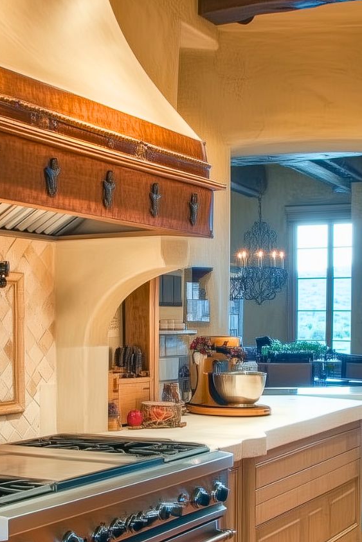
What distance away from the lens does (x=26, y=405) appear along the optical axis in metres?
3.41

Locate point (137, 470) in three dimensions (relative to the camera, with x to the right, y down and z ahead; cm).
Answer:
(-15, 67, 280)

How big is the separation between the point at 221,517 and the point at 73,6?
1.94m

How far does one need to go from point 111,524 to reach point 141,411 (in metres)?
1.45

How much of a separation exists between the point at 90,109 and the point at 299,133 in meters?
3.18

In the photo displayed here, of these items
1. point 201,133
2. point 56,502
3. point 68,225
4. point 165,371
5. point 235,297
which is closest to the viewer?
point 56,502

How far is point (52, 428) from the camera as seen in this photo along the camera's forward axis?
358 cm

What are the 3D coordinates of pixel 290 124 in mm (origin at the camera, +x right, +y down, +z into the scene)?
(712, -952, 5584)

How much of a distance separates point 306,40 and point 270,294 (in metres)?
7.35

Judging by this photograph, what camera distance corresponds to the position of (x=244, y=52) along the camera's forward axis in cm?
559

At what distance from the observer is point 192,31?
4888 mm

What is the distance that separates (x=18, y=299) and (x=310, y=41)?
10.4 feet

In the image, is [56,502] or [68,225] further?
[68,225]

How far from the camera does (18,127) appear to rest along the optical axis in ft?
7.51

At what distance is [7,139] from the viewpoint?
90.4 inches

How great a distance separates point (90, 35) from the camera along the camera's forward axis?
116 inches

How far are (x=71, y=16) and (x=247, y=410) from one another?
2158 millimetres

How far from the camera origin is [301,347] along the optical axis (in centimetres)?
991

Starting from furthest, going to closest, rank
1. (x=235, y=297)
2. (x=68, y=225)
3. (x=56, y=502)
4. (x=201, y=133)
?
(x=235, y=297), (x=201, y=133), (x=68, y=225), (x=56, y=502)

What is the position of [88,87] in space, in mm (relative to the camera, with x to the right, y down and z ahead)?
(-292, -575, 2698)

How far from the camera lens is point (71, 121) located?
8.30 ft

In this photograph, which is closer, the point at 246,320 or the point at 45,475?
the point at 45,475

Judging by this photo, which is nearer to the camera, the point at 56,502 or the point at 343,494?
the point at 56,502
